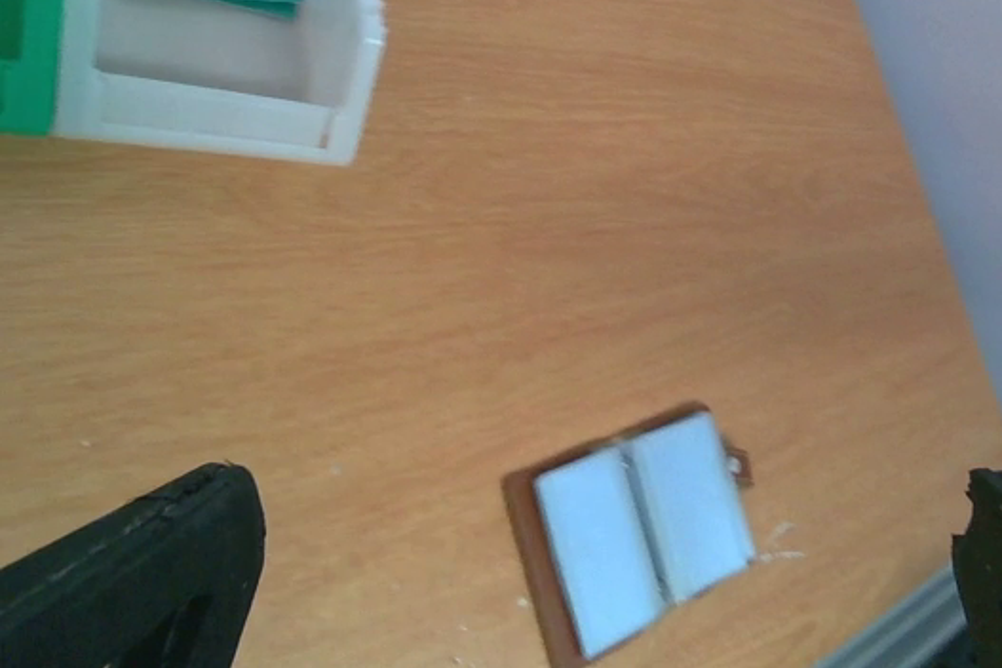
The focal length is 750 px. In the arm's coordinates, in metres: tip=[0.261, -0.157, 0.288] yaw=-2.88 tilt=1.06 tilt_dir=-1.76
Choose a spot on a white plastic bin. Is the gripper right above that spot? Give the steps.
White plastic bin: pixel (162, 50)
Spot straight below the gripper: (178, 564)
Error right in the image ≈ -0.062 m
Error up in the image ≈ 0.225 m
Image right, in the arm's axes = (cos(yaw), sin(yaw)) = (cos(-2.88), sin(-2.88)) = (-0.966, -0.259)
Image up, in the arm's axes = (-sin(yaw), cos(yaw)) = (0.259, -0.966)
Move = error right × image right + error up × image up = -0.062 × (-0.966, -0.259) + 0.225 × (0.259, -0.966) = (0.118, -0.201) m
Target = tip + move = (0.261, -0.157) + (0.118, -0.201) = (0.379, -0.358) m
Distance to move = √(0.118² + (-0.201)²) = 0.233 m
Lined up (within 0.02 m)? 0.233 ≥ 0.02, so no
